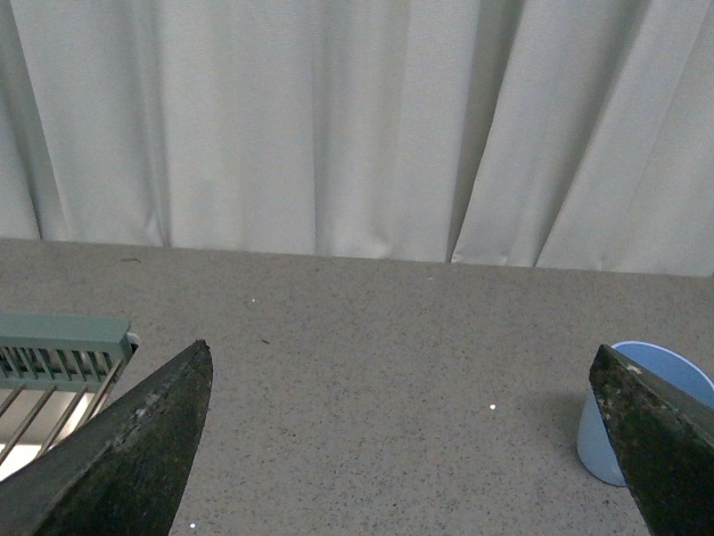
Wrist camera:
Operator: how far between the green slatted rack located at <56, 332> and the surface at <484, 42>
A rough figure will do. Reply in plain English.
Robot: I'd say 565mm.
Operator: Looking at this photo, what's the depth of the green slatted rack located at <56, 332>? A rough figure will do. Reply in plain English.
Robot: Looks like 472mm.
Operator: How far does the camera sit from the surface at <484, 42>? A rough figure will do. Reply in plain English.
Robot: I'd estimate 516mm.
